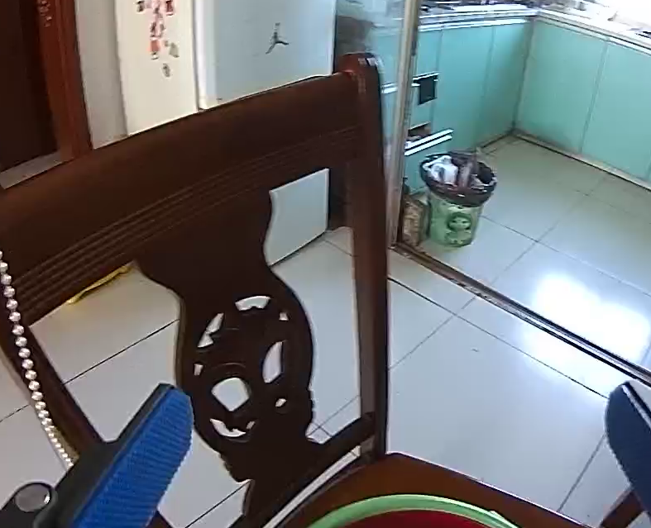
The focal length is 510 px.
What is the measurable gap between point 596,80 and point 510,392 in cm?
183.1

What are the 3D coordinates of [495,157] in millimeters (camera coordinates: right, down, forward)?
(874, -557, 2504)

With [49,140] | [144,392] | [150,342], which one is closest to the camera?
[144,392]

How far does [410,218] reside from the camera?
181.3 cm

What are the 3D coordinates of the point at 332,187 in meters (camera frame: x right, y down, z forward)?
(0.023, -0.292, 1.926)

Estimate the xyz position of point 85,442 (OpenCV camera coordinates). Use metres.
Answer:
(-0.181, 0.131, 0.331)

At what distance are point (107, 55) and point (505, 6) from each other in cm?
181.2

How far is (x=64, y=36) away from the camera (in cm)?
138.3

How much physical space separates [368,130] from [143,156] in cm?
22.9

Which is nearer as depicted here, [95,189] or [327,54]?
[95,189]

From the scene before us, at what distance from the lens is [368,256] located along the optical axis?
21.80 inches

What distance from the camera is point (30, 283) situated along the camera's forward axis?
11.46 inches

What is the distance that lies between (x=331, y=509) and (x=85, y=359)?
106.3cm

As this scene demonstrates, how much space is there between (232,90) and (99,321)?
83.6cm

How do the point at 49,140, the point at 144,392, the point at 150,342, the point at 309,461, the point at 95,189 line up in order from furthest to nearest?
the point at 49,140 → the point at 150,342 → the point at 144,392 → the point at 309,461 → the point at 95,189

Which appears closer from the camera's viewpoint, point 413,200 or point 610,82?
point 413,200

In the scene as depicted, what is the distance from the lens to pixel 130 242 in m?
0.351

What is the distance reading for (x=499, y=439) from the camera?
3.890 feet

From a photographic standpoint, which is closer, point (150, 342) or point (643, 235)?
point (150, 342)

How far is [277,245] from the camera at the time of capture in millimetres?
1732

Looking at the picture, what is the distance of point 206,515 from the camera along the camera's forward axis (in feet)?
3.393

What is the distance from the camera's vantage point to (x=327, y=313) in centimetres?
157.1

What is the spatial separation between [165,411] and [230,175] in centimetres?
32.4
